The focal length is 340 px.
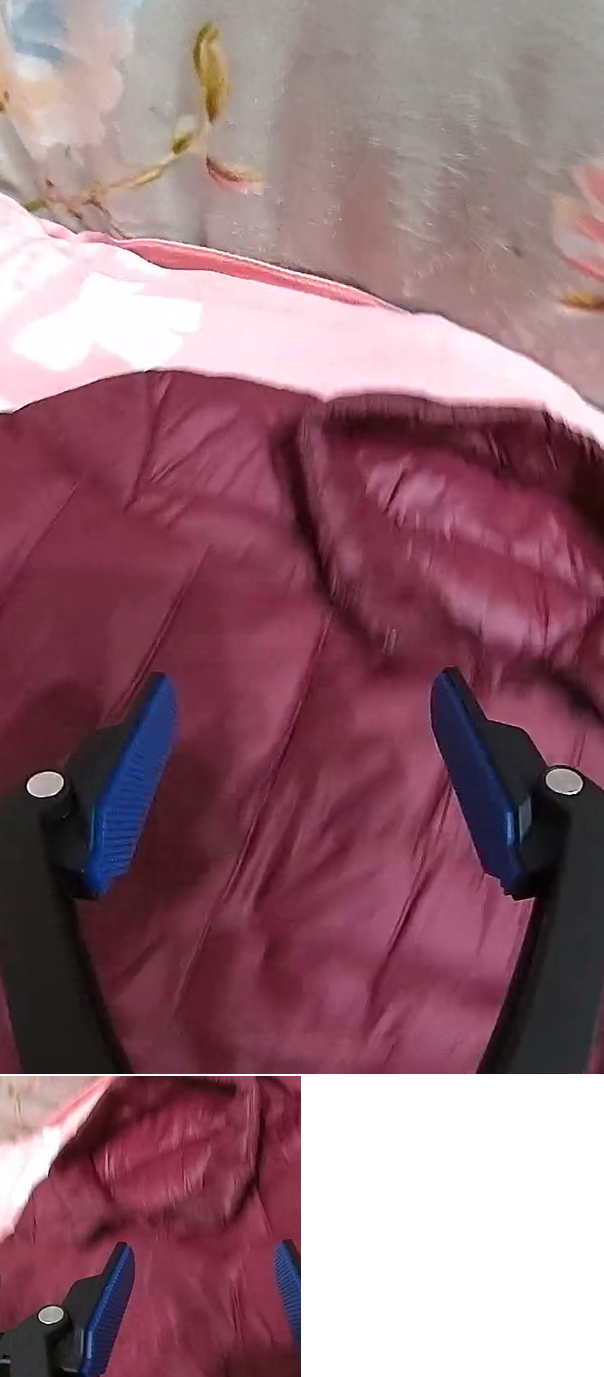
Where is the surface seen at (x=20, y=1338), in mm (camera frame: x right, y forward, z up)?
(-31, 75, -27)

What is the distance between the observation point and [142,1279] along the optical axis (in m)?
0.248

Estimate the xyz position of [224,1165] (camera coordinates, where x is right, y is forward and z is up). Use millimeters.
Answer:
(43, 195, 35)

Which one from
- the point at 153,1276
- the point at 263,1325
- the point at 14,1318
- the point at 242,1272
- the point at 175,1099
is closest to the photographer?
the point at 263,1325

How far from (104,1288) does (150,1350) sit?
5.20 inches

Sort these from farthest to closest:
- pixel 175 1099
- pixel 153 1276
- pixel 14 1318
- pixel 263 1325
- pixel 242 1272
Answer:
pixel 14 1318
pixel 175 1099
pixel 153 1276
pixel 242 1272
pixel 263 1325

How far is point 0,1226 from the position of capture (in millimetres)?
480

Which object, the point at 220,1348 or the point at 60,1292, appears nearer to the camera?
the point at 220,1348

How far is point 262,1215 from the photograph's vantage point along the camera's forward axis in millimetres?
190

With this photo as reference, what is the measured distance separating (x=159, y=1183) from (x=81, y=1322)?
0.196 metres

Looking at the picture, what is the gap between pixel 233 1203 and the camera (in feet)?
0.642

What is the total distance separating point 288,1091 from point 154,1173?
12.8cm

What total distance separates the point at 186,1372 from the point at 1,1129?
1.811ft

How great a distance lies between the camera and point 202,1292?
8.02 inches

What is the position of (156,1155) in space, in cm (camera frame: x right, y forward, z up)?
(0.4, 28.6, 6.0)

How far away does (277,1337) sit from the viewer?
15.6cm

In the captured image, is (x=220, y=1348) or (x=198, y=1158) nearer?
(x=220, y=1348)

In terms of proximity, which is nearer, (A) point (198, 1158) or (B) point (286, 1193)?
(B) point (286, 1193)

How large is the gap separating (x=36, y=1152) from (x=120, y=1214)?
11.85 inches

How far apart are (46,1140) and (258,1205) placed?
42.6cm

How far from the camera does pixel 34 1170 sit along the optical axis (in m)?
0.489

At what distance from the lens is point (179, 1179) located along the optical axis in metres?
0.256

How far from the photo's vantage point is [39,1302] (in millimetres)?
321
